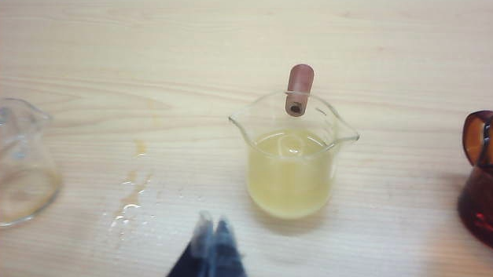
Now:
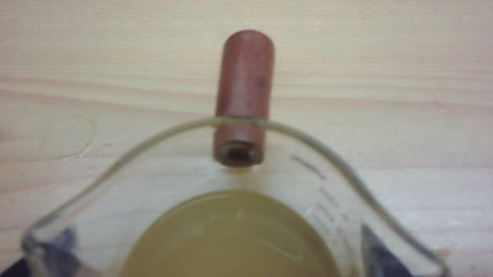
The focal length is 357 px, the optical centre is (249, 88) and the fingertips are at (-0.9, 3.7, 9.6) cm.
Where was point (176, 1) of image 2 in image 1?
[247, 47]
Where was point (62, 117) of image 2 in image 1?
[196, 100]
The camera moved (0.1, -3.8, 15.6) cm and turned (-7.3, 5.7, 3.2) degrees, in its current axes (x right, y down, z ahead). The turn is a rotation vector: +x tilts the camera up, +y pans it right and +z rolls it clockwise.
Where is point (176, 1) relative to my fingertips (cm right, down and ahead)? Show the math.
In image 1: (247, 47)
Lens distortion: small
Corrected for the turn = (247, 47) rotated by (7.3, -5.7, -3.2) degrees = (207, 1)
Disparity in x = 207 - 176 = 31 px
Pixels from centre = 207 - 249 = -42 px
Depth = (focal length × move right - pixels from centre × move ahead) / disparity = (357 × 0.1 - (-42) × 15.6) / 31 = (35.7 - (-655.2)) / 31 = 690.9 / 31 = 22.3 cm
Right of the camera = (x - centre x) × depth / focal length = (176 - 249) × 22.3 / 357 = -4.6 cm
Down from the camera = (y - centre y) × depth / focal length = (1 - 88) × 22.3 / 357 = -5.4 cm
Offset = (right, down, depth) - fingertips = (-4.6, -5.4, 22.3) - (-0.9, 3.7, 9.6) = (-3.7, -9.1, 12.7) cm
Would the fingertips close on that exact spot? no
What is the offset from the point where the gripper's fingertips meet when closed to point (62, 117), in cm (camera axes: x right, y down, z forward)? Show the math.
In image 1: (196, 100)
Lens distortion: small
Corrected for the turn = (196, 100) rotated by (7.3, -5.7, -3.2) degrees = (158, 58)
Disparity in x = 158 - 62 = 96 px
Pixels from centre = 158 - 249 = -91 px
Depth = (focal length × move right - pixels from centre × move ahead) / disparity = (357 × 0.1 - (-91) × 15.6) / 96 = (35.7 - (-1419.6)) / 96 = 1455.3 / 96 = 15.2 cm
Right of the camera = (x - centre x) × depth / focal length = (62 - 249) × 15.2 / 357 = -8.0 cm
Down from the camera = (y - centre y) × depth / focal length = (117 - 88) × 15.2 / 357 = 1.2 cm
Offset = (right, down, depth) - fingertips = (-8.0, 1.2, 15.2) - (-0.9, 3.7, 9.6) = (-7.1, -2.5, 5.6) cm
Would the fingertips close on that exact spot? no
